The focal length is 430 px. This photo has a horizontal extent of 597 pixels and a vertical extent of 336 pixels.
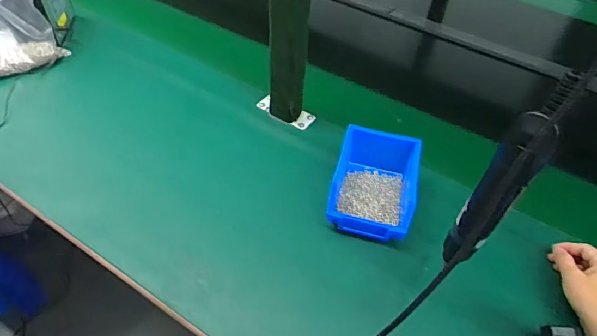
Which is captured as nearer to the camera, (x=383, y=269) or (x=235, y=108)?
(x=383, y=269)

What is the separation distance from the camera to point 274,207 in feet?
2.050

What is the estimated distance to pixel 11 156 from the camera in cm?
62.9

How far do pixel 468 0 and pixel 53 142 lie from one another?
1114mm

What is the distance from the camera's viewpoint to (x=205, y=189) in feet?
2.121

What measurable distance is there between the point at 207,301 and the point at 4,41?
0.592 m

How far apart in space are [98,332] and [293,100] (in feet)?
2.843

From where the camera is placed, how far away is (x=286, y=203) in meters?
0.627

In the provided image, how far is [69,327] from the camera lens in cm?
112.8

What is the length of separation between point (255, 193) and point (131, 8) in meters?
0.559

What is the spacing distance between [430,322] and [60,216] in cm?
48.7

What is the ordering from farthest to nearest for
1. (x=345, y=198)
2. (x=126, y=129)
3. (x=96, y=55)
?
(x=96, y=55) → (x=126, y=129) → (x=345, y=198)

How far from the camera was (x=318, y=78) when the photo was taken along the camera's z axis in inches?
32.77

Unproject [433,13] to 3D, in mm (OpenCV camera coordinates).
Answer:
(419, -479, 1342)

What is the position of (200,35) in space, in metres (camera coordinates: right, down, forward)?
(-0.197, -0.266, 0.864)

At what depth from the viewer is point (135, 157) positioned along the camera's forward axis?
659 mm

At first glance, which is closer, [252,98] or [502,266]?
[502,266]

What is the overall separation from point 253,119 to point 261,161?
0.090m

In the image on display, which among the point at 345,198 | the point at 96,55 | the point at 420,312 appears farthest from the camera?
the point at 96,55

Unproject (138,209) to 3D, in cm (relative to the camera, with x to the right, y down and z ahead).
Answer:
(-22.4, 5.8, 60.2)

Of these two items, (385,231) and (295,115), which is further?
(295,115)

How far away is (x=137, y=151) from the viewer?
0.668 m

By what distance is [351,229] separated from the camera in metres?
0.566
